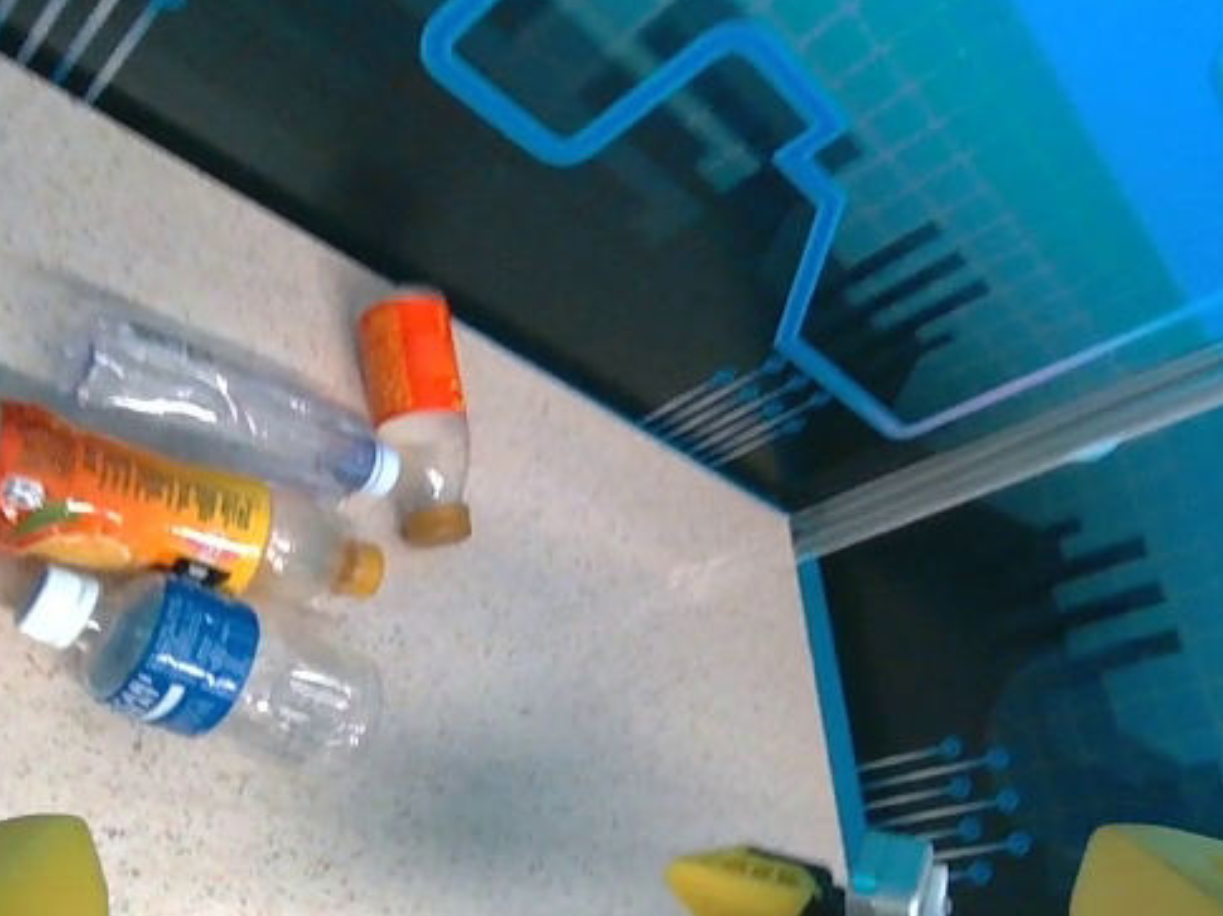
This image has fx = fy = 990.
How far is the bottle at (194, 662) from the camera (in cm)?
42.9
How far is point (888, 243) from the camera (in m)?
0.704
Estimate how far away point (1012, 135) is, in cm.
62.3
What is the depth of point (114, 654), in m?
0.401
